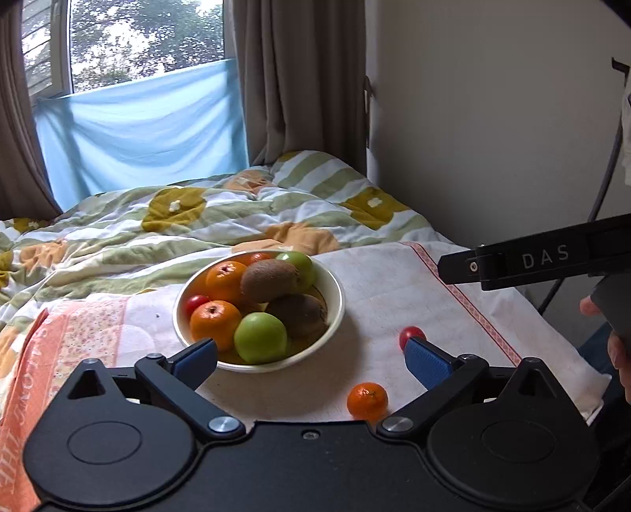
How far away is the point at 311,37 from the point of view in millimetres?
996

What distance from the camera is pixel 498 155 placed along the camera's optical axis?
727mm

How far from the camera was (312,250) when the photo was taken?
782 millimetres

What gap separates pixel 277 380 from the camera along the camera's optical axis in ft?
0.942

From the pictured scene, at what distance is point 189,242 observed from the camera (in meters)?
0.824

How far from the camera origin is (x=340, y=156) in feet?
4.863

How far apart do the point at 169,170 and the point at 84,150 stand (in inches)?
20.92

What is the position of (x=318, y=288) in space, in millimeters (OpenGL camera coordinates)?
(10, -19, -383)

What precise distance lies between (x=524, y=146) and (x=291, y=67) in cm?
97.0

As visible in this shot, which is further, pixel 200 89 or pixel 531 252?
pixel 200 89

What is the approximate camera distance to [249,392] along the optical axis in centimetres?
27.4

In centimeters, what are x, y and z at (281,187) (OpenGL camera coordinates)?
(-12.3, 36.3, -119.7)

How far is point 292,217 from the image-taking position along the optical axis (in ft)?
2.988

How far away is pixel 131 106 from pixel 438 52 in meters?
1.426

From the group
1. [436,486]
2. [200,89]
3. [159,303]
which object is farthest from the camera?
[200,89]

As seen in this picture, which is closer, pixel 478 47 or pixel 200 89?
pixel 478 47

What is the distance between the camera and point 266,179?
123.9 centimetres

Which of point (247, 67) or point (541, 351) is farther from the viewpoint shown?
point (247, 67)

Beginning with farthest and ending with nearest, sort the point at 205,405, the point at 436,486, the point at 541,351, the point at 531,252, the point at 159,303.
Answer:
the point at 159,303
the point at 541,351
the point at 531,252
the point at 205,405
the point at 436,486

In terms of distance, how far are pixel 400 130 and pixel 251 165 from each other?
0.743 meters

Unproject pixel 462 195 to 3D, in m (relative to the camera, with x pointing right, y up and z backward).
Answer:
(0.548, 0.283, -0.934)

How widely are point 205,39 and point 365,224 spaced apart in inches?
53.64

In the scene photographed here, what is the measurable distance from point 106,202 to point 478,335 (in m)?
1.374
